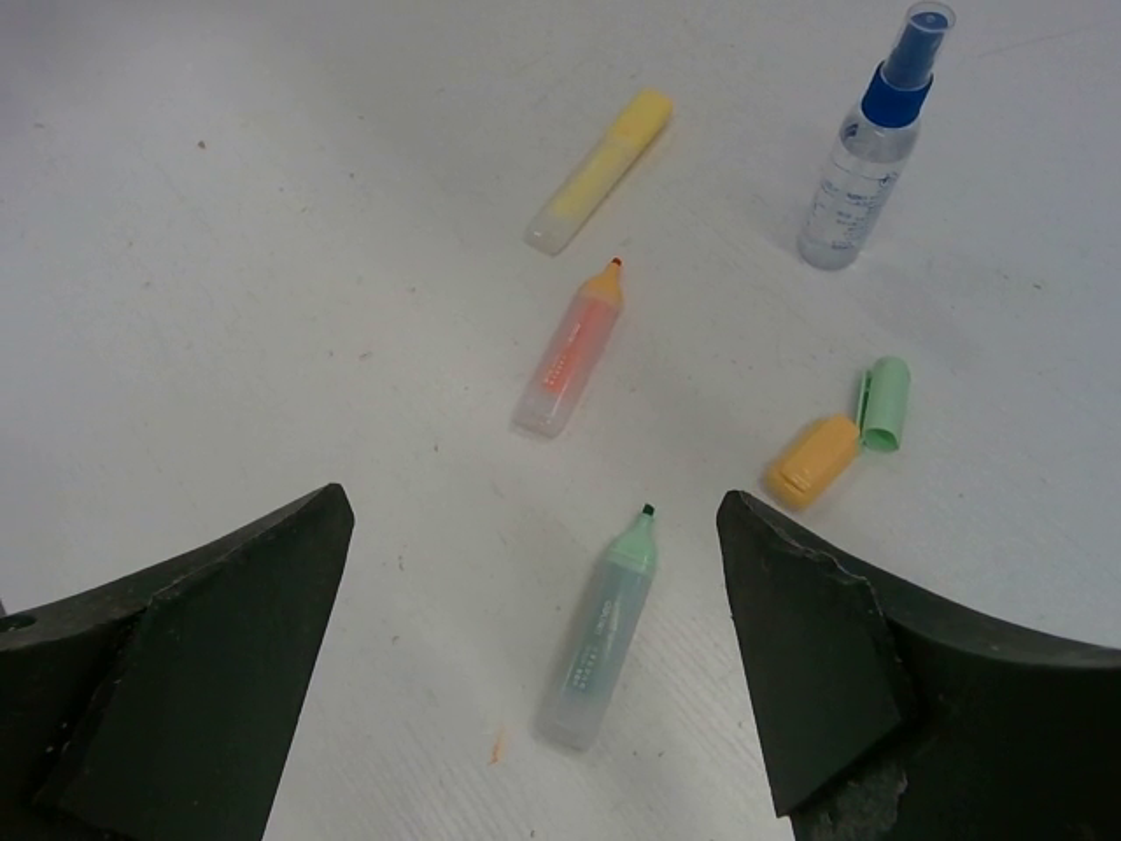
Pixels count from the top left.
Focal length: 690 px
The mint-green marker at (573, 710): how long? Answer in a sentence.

It comes to about 4.1 inches.

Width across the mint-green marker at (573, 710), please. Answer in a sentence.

I'd estimate 0.8 inches.

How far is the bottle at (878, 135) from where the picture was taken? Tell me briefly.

About 11.0 inches.

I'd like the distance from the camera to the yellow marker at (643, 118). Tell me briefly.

15.2 inches or so.

